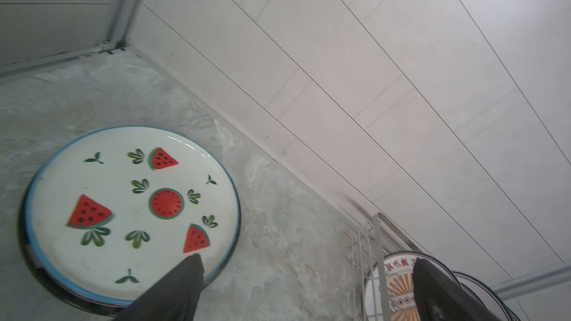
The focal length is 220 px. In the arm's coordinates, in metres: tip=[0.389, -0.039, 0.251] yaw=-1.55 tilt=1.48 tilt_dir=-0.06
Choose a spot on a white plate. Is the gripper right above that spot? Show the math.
White plate: pixel (106, 260)
Where the gripper would land: below the picture
Error right in the picture: about -0.069 m
Error up in the picture: about 0.068 m
Picture right, in the arm's axes = (cos(yaw), sin(yaw)) = (cos(-1.55), sin(-1.55)) = (0.021, -1.000)
Picture up, in the arm's axes = (-sin(yaw), cos(yaw)) = (1.000, 0.021)
Move = error right * picture right + error up * picture up = -0.069 * (0.021, -1.000) + 0.068 * (1.000, 0.021) = (0.067, 0.070) m
Goal = tip + move = (0.389, -0.039) + (0.067, 0.070) = (0.456, 0.031) m
Distance to move = sqrt(0.067^2 + 0.070^2) = 0.097 m
Lined up (within 0.02 m)? 0.097 >= 0.02, so no
